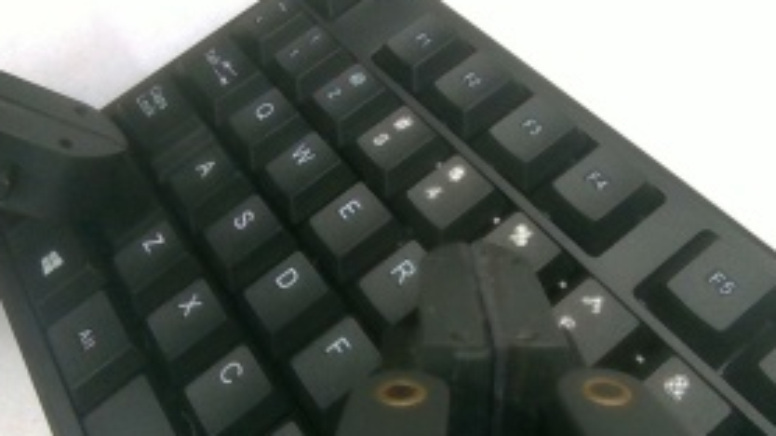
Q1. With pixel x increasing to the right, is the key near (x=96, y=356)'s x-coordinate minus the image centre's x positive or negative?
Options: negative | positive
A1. negative

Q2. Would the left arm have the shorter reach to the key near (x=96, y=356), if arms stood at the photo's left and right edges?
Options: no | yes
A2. yes

